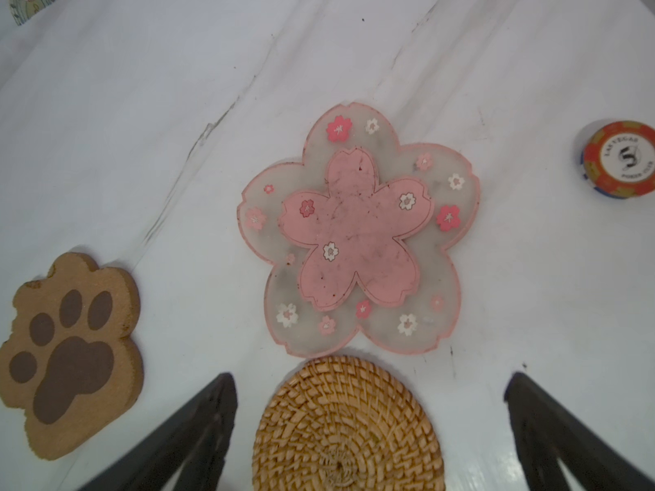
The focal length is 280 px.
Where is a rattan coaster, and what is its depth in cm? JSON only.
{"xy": [347, 429], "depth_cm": 15.4}
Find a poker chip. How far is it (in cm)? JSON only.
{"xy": [627, 160], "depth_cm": 14.7}
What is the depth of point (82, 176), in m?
0.22
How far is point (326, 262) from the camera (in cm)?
17.7
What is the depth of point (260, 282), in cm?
18.1
